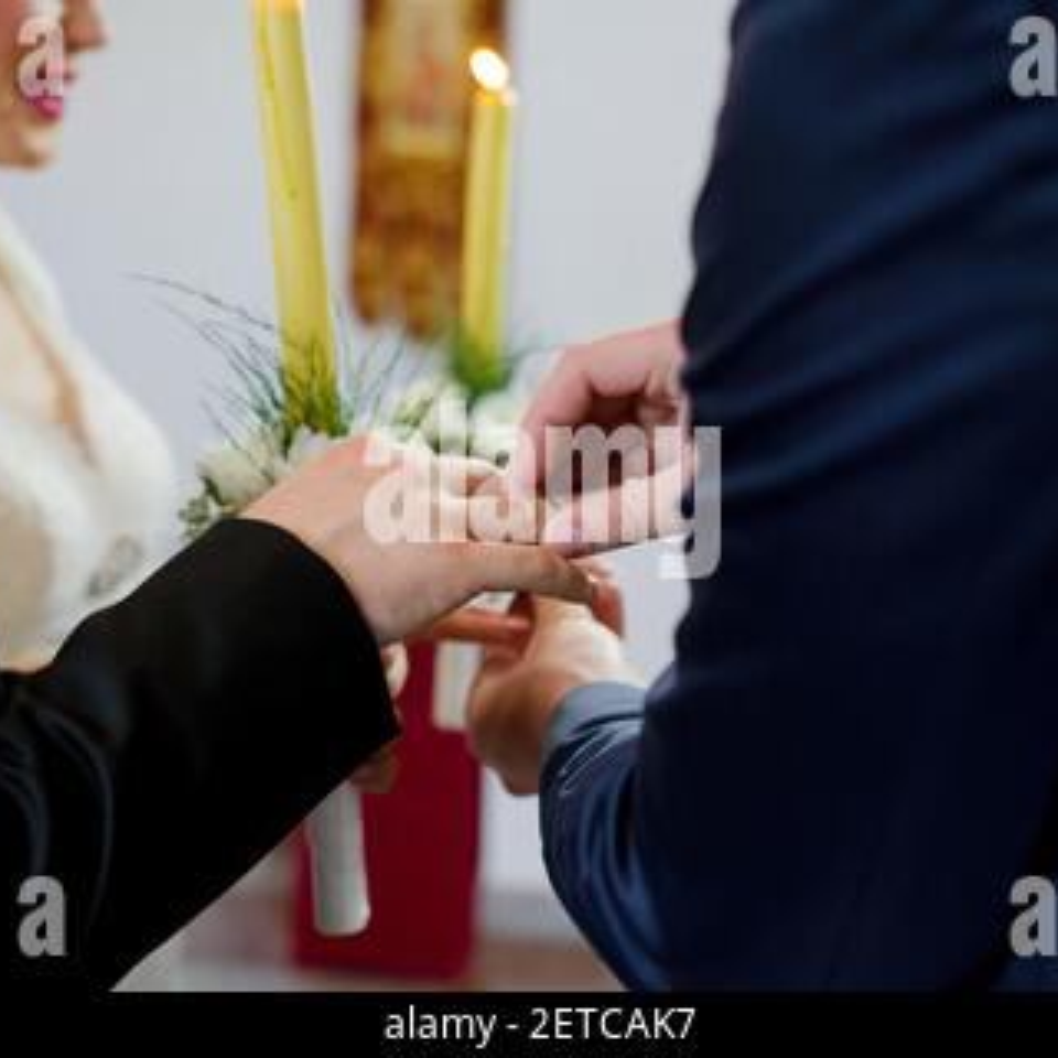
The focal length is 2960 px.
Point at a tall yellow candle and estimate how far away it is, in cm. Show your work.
Location: (487, 216)
Edges: (481, 378), (490, 51)
Span in pixels = √((490 - 481)² + (378 - 51)²) = 327 px
True span ≈ 24.0 cm
Depth = focal length × true span / span in pixels = 2960 × 24.0 / 327 = 217.2 cm
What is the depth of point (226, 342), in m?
2.278
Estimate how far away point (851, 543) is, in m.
1.622
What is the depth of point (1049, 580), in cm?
160.0
